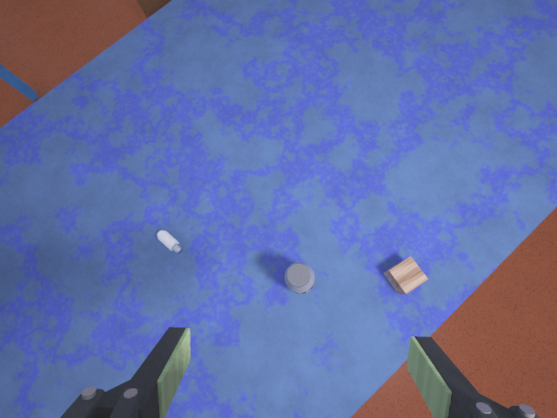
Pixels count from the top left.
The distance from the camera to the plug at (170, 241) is 552 mm.
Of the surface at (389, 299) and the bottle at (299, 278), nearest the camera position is the bottle at (299, 278).
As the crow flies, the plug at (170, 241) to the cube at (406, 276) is 384 mm.
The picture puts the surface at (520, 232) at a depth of 519 mm.
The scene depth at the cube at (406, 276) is 479 mm.
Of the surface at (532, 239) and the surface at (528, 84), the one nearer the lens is the surface at (528, 84).
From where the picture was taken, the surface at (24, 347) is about 544 mm away.
